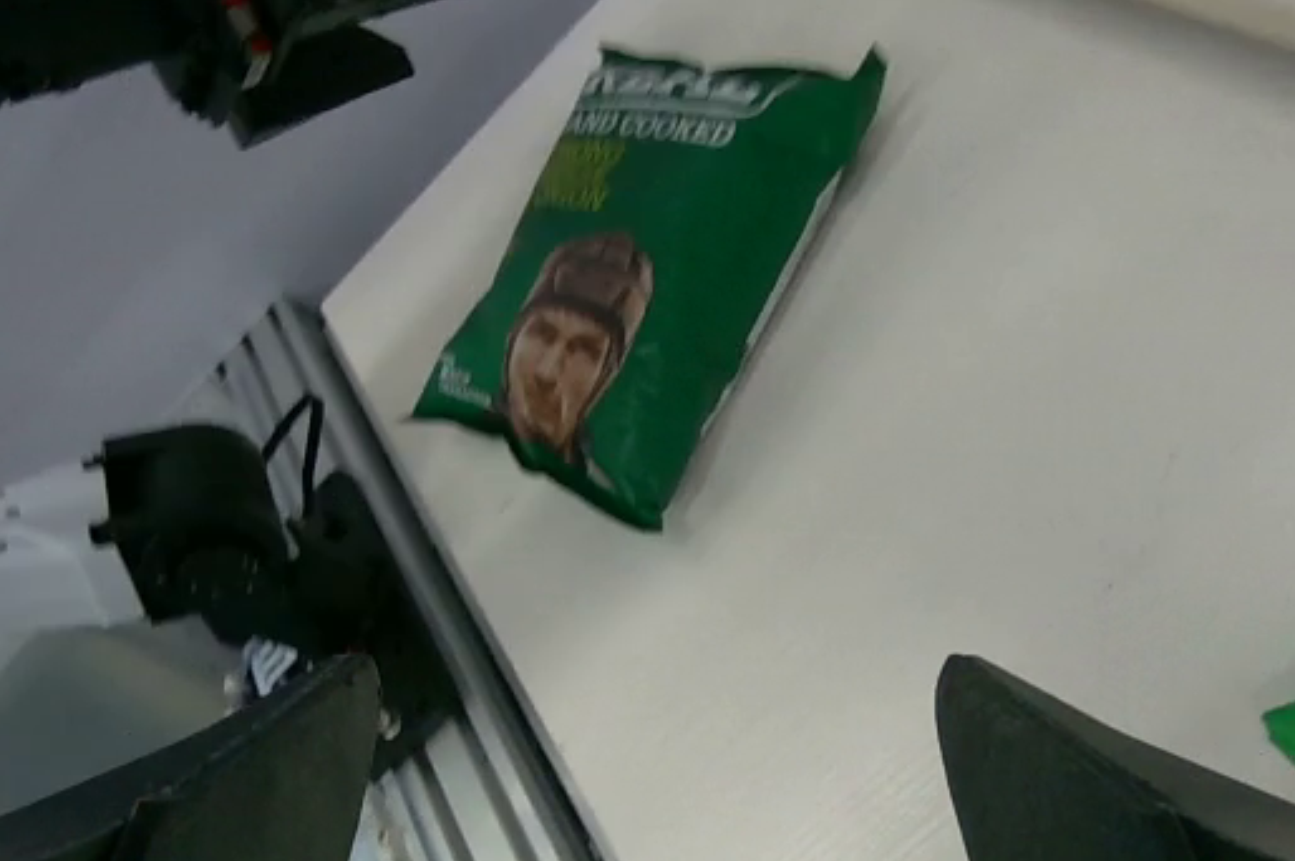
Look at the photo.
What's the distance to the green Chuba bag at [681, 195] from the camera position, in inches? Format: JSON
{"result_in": 17.5}
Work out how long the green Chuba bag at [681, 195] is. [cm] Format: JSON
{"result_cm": 21.5}
